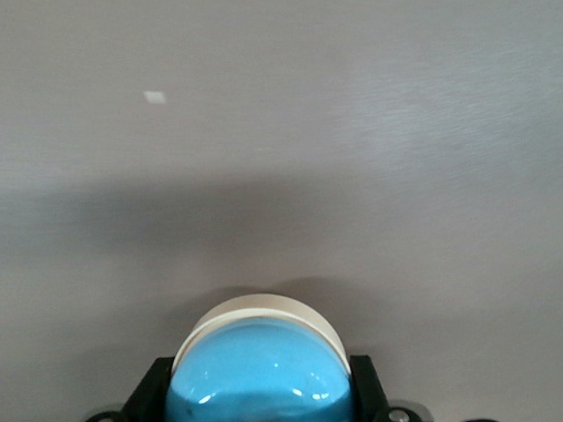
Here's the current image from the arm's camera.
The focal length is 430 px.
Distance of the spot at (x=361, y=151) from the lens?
That's 16.4 cm.
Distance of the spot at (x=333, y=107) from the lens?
That's 16.3 cm.
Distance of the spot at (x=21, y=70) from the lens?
That's 16.7 cm.
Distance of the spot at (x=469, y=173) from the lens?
That's 16.3 cm.
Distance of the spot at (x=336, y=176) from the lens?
That's 16.6 cm.
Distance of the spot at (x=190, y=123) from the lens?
That's 16.6 cm.
